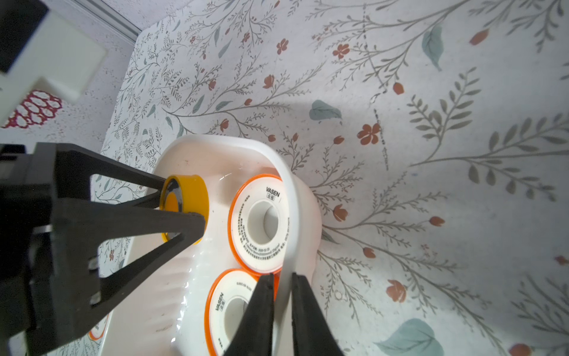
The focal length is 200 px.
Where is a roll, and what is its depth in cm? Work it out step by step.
Pixel: (184, 197)
Opposite edges: (163, 185), (208, 204)
Span in pixels = √((208 − 163)² + (204 − 185)²) = 49 px
Actual span ≈ 4.0 cm
Distance = focal length × actual span ÷ span in pixels = 200 × 4.0 ÷ 49 = 16.3 cm
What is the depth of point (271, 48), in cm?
23.4
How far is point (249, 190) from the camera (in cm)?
16.4
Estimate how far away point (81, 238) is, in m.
0.087
